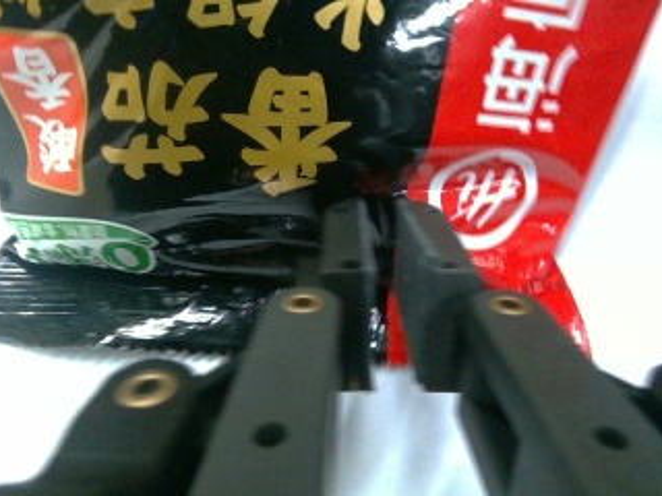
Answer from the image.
So is pixel (110, 91) further from the camera than 3 inches, would you say? (Y/N)
Y.
Does pixel (365, 106) appear closer to the camera than pixel (149, 176) in this picture? (Y/N)
Y.
I'm wondering how far pixel (398, 249) is from pixel (209, 172). Reply in plain English.
Estimated: 2.2 inches.
For this image, determine the depth of pixel (323, 54). Reply in plain English.
Pixel (323, 54) sits about 4.4 inches away.
Looking at this photo, what's the depth of pixel (398, 249)? Reply in plain English.
Somewhere near 4.3 inches.
Next, the distance between pixel (323, 54) and pixel (110, 91). Reply in plain English.
They're about 2.2 inches apart.
distance from camera to pixel (191, 133)? Reply in plain English.
That's 4.8 inches.
I want to know how far pixel (209, 172) is from the camera. Reply in plain English.
Somewhere near 4.9 inches.
